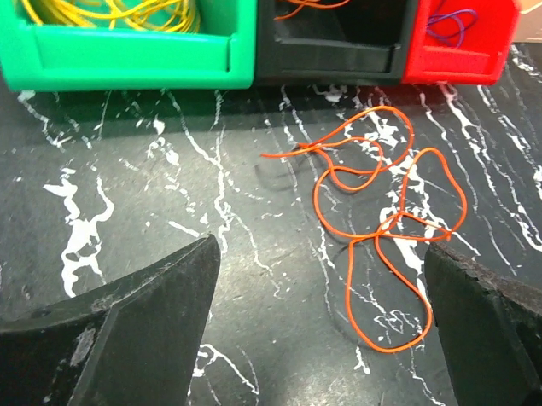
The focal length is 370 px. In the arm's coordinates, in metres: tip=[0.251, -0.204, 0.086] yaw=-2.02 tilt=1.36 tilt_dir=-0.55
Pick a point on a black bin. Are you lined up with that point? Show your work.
Black bin: pixel (335, 56)
Where the gripper would land if lowered vertically: (265, 288)
Error right in the image ≈ 0.025 m
Error up in the image ≈ 0.149 m
Image right, in the arm's axes = (cos(yaw), sin(yaw)) = (cos(-2.02), sin(-2.02)) = (-0.434, -0.901)
Image up, in the arm's axes = (-sin(yaw), cos(yaw)) = (0.901, -0.434)
Move = error right × image right + error up × image up = 0.025 × (-0.434, -0.901) + 0.149 × (0.901, -0.434) = (0.123, -0.087) m
Target = tip + move = (0.251, -0.204) + (0.123, -0.087) = (0.374, -0.291) m
Distance to move = √(0.123² + (-0.087)²) = 0.151 m
Lined up (within 0.02 m)? 0.151 ≥ 0.02, so no
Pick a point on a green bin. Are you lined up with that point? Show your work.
Green bin: pixel (140, 61)
Where the gripper would land if lowered vertically: (265, 288)
Error right in the image ≈ -0.087 m
Error up in the image ≈ 0.100 m
Image right, in the arm's axes = (cos(yaw), sin(yaw)) = (cos(-2.02), sin(-2.02)) = (-0.434, -0.901)
Image up, in the arm's axes = (-sin(yaw), cos(yaw)) = (0.901, -0.434)
Move = error right × image right + error up × image up = -0.087 × (-0.434, -0.901) + 0.100 × (0.901, -0.434) = (0.128, 0.035) m
Target = tip + move = (0.251, -0.204) + (0.128, 0.035) = (0.379, -0.169) m
Distance to move = √(0.128² + 0.035²) = 0.133 m
Lined up (within 0.02 m)? 0.133 ≥ 0.02, so no
